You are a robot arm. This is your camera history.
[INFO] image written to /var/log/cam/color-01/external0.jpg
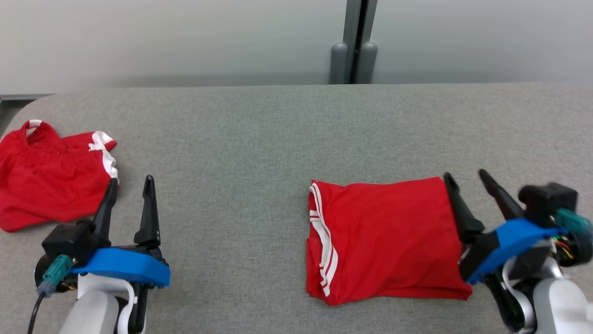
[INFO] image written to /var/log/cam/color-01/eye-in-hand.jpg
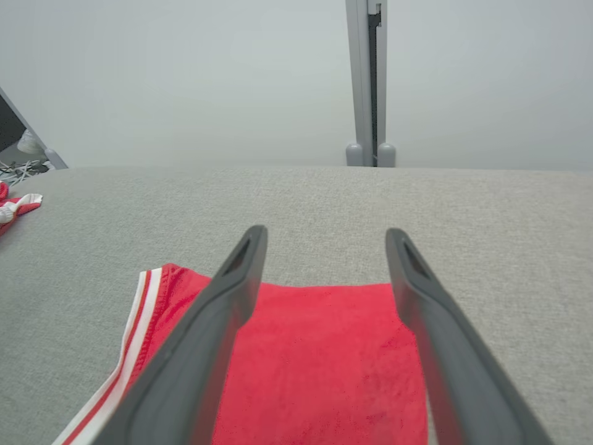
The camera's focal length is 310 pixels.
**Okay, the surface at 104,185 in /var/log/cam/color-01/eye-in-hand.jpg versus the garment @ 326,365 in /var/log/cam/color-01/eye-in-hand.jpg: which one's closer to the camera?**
garment @ 326,365 in /var/log/cam/color-01/eye-in-hand.jpg

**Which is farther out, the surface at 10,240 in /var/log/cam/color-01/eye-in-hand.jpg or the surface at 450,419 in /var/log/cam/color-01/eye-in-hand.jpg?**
surface at 10,240 in /var/log/cam/color-01/eye-in-hand.jpg

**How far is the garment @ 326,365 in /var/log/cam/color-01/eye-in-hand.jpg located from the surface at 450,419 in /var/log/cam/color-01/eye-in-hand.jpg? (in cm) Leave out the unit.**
15.9

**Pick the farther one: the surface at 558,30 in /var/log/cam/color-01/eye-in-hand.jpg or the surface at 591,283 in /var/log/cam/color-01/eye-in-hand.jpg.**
surface at 558,30 in /var/log/cam/color-01/eye-in-hand.jpg

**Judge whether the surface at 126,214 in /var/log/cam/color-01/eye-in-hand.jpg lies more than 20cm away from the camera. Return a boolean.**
True

